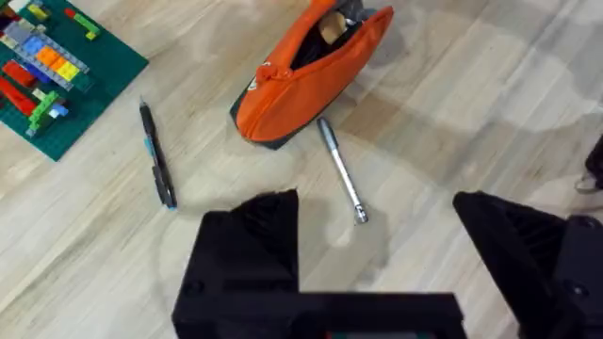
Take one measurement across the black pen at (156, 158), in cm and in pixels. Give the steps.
Real size ~ 14.3 cm
Edge pixels: (141, 98), (170, 209)
Size in the image = sqrt((170 - 141)**2 + (209 - 98)**2) = 115 px
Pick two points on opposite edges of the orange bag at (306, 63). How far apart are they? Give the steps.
Real size ~ 8.7 cm
Edge pixels: (280, 41), (340, 91)
Size in the image = sqrt((340 - 280)**2 + (91 - 41)**2) = 78 px
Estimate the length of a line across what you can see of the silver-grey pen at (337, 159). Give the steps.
Real size ~ 13.9 cm
Edge pixels: (321, 118), (363, 222)
Size in the image = sqrt((363 - 321)**2 + (222 - 118)**2) = 112 px
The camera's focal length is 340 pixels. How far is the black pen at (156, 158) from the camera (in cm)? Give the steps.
Distance from the camera = focal length * real size / size in the image = 340 * 14.3 / 115 = 42.3 cm
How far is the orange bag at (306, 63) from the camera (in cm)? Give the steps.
Distance from the camera = focal length * real size / size in the image = 340 * 8.7 / 78 = 37.9 cm
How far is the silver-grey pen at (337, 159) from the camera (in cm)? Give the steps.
Distance from the camera = focal length * real size / size in the image = 340 * 13.9 / 112 = 42.2 cm
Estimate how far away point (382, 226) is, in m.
0.428
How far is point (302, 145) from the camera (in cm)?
43.4
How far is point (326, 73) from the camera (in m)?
0.364
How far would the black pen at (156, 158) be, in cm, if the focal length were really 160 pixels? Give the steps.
Distance from the camera = focal length * real size / size in the image = 160 * 14.3 / 115 = 19.9 cm
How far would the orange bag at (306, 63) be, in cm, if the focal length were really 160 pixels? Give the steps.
Distance from the camera = focal length * real size / size in the image = 160 * 8.7 / 78 = 17.8 cm
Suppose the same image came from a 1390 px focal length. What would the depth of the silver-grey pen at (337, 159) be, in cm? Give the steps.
Distance from the camera = focal length * real size / size in the image = 1390 * 13.9 / 112 = 172.5 cm
